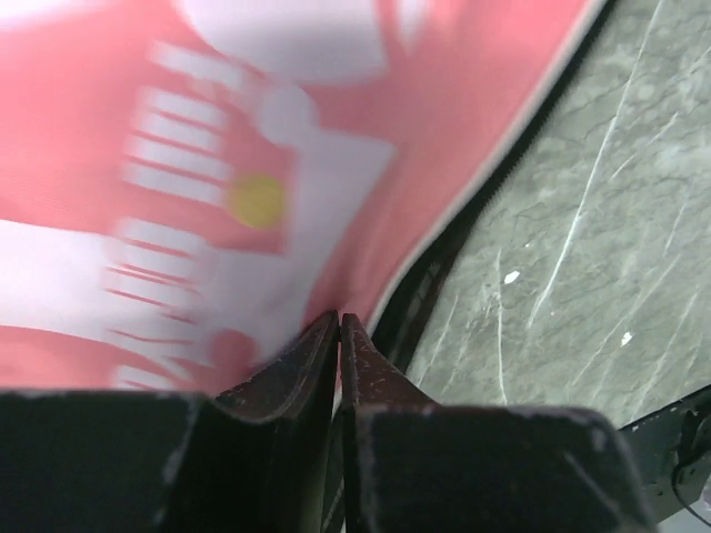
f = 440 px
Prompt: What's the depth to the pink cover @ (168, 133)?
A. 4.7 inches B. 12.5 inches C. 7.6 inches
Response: A

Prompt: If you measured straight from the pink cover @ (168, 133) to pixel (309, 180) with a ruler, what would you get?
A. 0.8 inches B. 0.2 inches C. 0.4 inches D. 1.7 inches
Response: D

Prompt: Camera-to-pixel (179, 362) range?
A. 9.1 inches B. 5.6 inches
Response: B

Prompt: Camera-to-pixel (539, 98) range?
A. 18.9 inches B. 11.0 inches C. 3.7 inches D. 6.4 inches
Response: D

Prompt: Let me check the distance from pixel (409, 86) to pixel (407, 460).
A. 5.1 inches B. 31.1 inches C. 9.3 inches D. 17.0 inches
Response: A

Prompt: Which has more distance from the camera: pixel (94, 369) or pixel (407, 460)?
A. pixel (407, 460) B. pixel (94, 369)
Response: B

